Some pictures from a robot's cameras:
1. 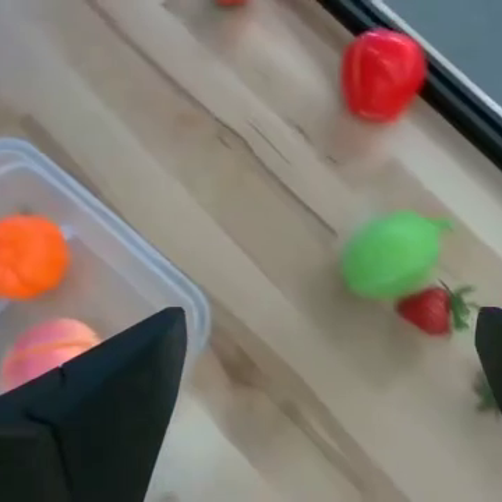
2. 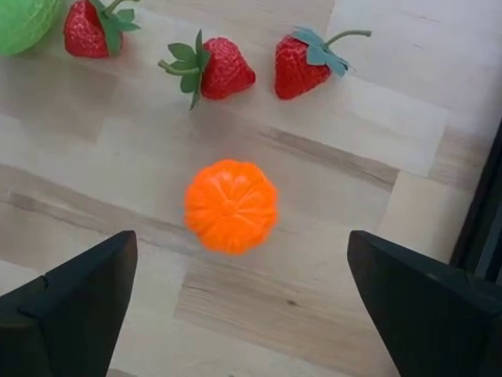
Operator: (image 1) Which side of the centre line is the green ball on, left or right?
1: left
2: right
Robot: 2
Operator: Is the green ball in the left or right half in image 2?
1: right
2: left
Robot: 2
